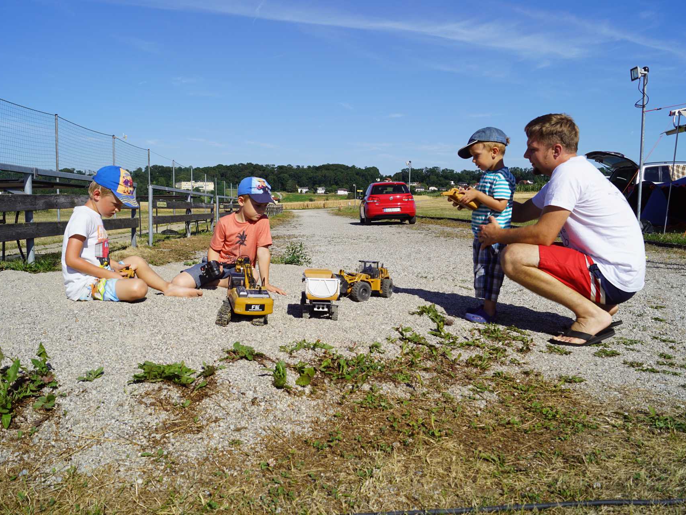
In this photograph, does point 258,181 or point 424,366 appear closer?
point 424,366

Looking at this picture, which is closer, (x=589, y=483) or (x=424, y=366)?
(x=589, y=483)

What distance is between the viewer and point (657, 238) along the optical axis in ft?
40.9

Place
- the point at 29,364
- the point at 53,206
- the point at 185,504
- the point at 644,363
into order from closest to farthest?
the point at 185,504 → the point at 29,364 → the point at 644,363 → the point at 53,206

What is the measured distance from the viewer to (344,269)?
27.0 ft

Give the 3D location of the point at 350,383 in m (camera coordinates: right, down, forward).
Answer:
(0.04, 0.79, 3.26)

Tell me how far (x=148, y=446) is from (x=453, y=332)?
2795mm

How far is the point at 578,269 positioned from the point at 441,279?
332cm

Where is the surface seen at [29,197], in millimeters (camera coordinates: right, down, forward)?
(-4504, -858, 7449)

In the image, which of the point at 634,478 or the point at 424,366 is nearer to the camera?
the point at 634,478

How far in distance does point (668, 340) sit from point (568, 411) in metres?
2.05

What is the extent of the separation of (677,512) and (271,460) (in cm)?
162

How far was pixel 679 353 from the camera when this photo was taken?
4055mm

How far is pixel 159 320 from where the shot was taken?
4.20 metres

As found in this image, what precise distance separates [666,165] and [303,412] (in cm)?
1766

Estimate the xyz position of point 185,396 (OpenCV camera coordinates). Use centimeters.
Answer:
(-87, 77, 287)

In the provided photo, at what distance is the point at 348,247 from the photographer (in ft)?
40.0

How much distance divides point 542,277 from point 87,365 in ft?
11.1

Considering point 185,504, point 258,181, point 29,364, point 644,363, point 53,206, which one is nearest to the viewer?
point 185,504

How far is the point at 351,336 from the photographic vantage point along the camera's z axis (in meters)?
4.17

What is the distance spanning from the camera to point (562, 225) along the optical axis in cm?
411

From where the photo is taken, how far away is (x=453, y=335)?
4404 mm

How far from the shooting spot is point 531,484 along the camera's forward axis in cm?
220
